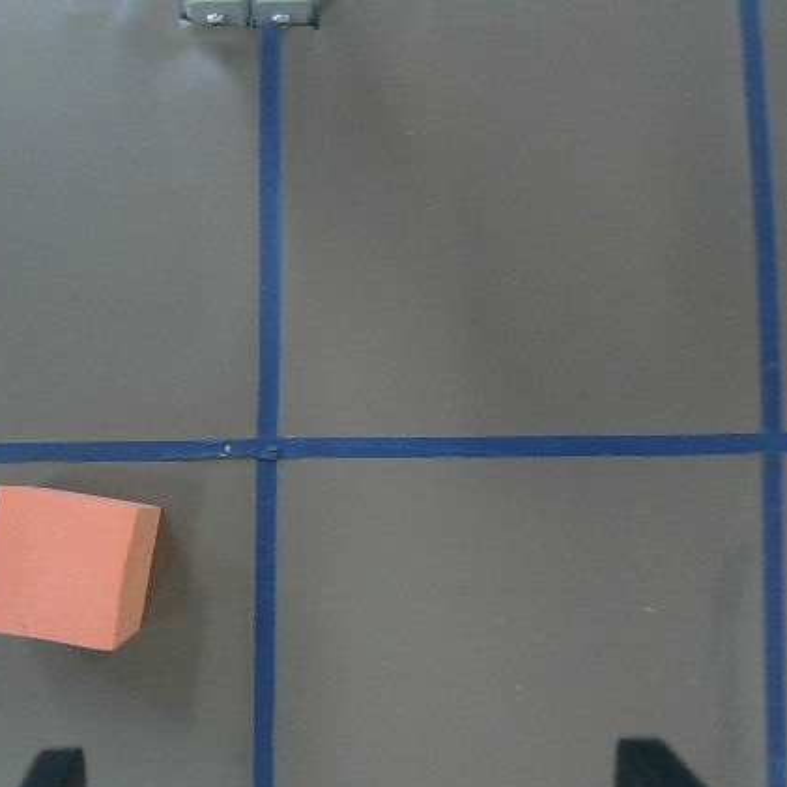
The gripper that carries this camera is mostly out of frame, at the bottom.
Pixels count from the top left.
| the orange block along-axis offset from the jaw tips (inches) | 8 |
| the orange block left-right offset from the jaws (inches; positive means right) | -4 |
